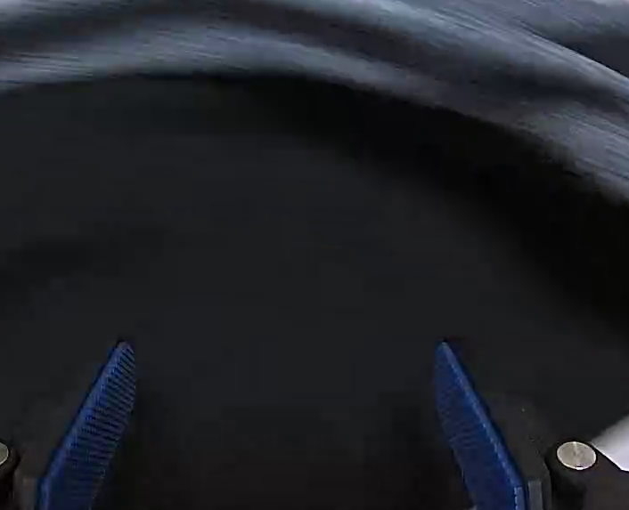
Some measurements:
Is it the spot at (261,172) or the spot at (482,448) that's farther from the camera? spot at (261,172)
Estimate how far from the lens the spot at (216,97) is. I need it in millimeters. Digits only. 172
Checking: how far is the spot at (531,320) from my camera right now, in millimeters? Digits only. 163
